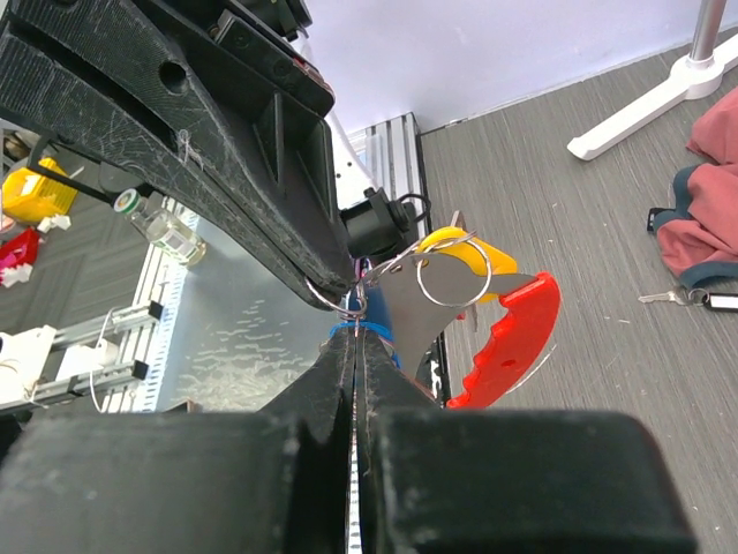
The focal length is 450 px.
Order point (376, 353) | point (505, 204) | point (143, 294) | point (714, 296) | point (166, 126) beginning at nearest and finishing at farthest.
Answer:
point (376, 353), point (166, 126), point (714, 296), point (505, 204), point (143, 294)

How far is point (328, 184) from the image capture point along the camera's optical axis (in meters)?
0.166

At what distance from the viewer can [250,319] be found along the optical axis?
2.362 feet

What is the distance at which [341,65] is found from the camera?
28.94 inches

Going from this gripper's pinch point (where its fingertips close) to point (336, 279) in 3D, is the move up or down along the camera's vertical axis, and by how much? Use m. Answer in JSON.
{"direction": "up", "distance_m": 0.019}

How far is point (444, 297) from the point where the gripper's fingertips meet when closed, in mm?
36

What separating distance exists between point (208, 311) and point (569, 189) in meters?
0.591

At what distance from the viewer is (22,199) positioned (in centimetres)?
281.5

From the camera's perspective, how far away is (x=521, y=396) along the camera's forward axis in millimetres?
496

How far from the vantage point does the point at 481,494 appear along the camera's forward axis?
31 millimetres

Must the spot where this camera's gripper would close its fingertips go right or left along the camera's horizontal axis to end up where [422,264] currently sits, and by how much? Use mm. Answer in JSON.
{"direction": "right", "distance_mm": 23}

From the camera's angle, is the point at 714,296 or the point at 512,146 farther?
the point at 512,146

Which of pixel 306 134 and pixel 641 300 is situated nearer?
pixel 306 134

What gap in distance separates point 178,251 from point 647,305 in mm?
723

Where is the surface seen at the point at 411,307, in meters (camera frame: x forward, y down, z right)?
(0.159, 0.009, 0.017)

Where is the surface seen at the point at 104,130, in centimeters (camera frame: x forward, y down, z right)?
(13.7, -4.6, -7.9)

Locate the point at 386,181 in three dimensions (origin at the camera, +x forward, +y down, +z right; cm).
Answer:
(74.4, -16.5, 4.0)

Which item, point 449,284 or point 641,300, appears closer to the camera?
point 449,284

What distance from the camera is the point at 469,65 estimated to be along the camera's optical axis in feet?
2.390

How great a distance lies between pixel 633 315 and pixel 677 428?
0.122 metres

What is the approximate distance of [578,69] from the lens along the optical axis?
0.730 meters

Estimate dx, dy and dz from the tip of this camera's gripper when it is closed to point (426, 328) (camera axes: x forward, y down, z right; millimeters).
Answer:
(14, -1, 25)

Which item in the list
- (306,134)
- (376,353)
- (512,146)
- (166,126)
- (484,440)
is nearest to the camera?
(484,440)

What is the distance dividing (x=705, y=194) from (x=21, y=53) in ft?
1.903

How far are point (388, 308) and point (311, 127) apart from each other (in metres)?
0.079

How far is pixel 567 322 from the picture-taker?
515 mm

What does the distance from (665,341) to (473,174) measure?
0.345m
